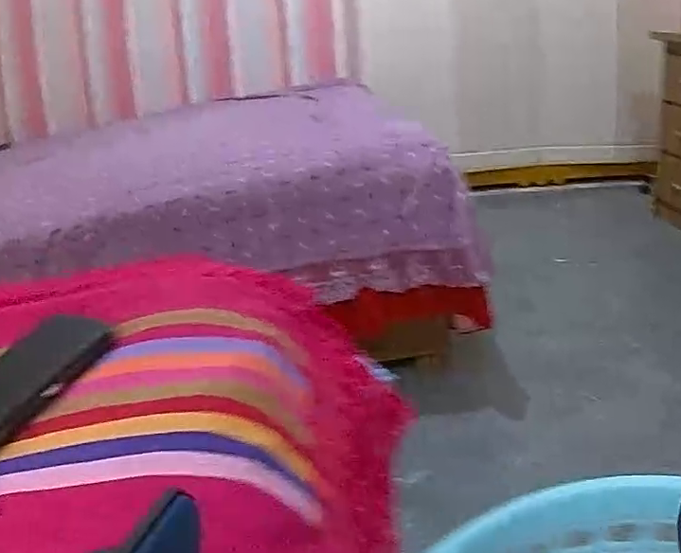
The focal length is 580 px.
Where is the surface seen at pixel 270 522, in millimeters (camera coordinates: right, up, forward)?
(-38, -121, 273)

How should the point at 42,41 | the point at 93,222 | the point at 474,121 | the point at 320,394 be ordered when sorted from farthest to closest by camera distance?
the point at 42,41, the point at 474,121, the point at 93,222, the point at 320,394

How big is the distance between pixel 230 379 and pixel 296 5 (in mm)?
2753

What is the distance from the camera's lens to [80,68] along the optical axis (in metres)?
2.707

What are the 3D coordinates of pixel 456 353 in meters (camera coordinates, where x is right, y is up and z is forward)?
(0.262, -0.175, 1.303)

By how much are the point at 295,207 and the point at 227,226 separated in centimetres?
12.8

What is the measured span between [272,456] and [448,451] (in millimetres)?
747

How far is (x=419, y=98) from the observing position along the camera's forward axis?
2341 millimetres

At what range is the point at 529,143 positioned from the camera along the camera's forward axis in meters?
2.450

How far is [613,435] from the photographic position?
0.971 metres

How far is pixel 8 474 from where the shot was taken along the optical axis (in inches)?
11.42

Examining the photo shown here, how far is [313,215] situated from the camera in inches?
41.38

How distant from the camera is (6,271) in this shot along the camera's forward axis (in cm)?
102.3

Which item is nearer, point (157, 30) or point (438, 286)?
point (438, 286)

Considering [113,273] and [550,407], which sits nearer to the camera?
[113,273]

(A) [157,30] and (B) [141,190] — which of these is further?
(A) [157,30]

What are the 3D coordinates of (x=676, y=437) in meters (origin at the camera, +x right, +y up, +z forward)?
(0.619, -0.296, 0.926)

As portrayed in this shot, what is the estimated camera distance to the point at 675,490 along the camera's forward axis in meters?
0.233

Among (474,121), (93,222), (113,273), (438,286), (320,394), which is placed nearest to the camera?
(320,394)

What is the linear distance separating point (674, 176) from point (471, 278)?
1329 millimetres

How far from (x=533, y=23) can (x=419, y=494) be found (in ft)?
6.878

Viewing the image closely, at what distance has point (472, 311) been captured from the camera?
1.124 metres

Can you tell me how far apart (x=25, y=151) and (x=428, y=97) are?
169.5cm
